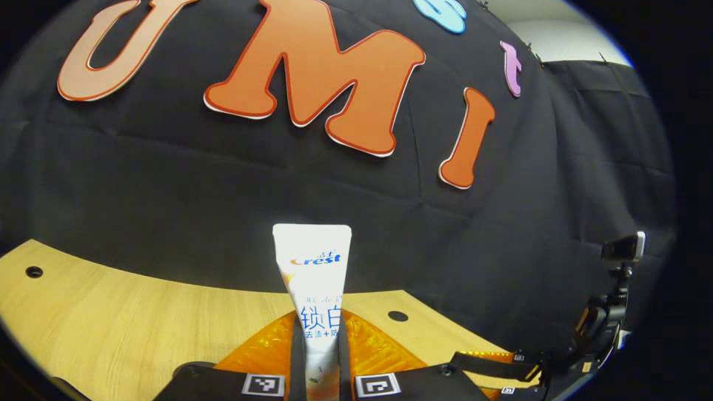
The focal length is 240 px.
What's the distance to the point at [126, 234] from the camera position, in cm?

28.0

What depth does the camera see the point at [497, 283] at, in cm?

68.7

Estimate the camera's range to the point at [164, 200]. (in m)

0.307

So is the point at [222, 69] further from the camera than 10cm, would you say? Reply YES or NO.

YES.

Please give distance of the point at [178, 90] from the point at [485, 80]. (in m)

0.781

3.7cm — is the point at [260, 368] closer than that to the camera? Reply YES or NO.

NO.

